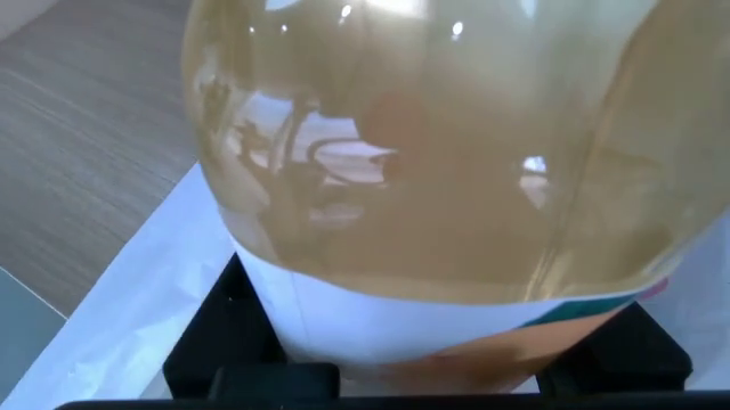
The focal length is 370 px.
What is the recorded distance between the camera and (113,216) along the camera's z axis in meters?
0.237

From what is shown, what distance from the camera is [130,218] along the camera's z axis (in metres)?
0.237

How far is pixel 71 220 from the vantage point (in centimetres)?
23.8

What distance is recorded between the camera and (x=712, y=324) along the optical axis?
0.145 metres

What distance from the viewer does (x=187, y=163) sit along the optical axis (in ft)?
0.842

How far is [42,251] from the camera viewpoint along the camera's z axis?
227 mm

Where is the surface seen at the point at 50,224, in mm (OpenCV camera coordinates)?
(-201, 14, 237)

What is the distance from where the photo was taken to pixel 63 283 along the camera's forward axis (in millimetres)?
215

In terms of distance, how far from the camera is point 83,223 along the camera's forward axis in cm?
23.6

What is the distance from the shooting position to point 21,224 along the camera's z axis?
0.782 feet
